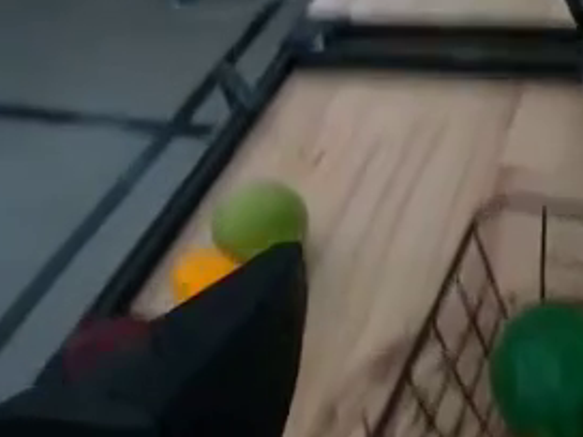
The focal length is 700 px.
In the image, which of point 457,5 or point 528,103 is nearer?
point 528,103

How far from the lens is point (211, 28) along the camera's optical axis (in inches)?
103.90

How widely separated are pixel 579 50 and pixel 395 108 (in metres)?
0.183

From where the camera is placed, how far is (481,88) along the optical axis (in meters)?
0.633

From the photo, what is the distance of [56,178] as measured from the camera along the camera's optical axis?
2.233m

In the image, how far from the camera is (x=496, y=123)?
23.37 inches

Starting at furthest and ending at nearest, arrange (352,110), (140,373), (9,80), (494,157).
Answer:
(9,80), (352,110), (494,157), (140,373)

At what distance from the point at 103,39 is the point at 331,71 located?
2.288 m

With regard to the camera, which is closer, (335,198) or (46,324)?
(335,198)

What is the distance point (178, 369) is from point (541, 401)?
284 millimetres

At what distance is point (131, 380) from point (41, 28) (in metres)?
3.224

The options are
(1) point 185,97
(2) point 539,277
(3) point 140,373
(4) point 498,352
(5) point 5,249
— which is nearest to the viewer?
(3) point 140,373

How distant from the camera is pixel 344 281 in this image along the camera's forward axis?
52.4 cm

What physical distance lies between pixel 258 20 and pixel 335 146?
2.086 meters

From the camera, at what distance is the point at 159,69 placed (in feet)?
8.301

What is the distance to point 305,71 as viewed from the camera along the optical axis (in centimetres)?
73.0

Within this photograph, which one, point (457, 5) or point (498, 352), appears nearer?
point (498, 352)

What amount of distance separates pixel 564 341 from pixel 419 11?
0.502 metres

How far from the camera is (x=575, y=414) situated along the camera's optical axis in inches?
12.13

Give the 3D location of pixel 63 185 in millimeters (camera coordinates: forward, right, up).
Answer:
(2205, -666, 105)

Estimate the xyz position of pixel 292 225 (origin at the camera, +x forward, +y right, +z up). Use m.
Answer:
(0.514, 0.003, -0.005)

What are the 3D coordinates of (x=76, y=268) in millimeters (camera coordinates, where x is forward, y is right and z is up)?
(1912, -539, -124)

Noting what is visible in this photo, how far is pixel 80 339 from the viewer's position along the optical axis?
0.472 meters
